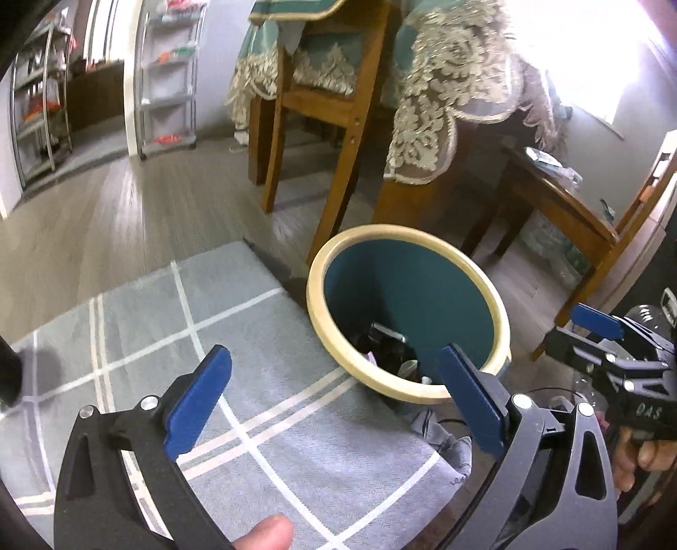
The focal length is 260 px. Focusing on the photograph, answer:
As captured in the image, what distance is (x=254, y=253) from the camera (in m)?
0.337

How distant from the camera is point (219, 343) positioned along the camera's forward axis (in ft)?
0.779

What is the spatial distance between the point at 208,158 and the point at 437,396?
1.343 metres

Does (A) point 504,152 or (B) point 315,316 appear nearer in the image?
(B) point 315,316

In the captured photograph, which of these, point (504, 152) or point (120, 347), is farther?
point (504, 152)

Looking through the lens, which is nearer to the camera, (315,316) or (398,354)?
(315,316)

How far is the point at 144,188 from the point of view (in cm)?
83.5

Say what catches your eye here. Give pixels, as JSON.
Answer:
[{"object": "lace cloth", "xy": [448, 92]}]

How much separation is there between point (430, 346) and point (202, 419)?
0.436m

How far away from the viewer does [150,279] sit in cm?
27.0

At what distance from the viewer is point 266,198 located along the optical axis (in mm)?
790

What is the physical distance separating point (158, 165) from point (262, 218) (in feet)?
2.506

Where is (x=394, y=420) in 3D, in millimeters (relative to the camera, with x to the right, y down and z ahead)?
(54, 133, 212)

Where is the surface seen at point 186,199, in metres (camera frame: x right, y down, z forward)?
(-0.550, -0.287, 0.815)

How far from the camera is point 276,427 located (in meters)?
0.193

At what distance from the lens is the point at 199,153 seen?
1124 millimetres

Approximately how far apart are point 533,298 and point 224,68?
1925 millimetres

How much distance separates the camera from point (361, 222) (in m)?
0.879
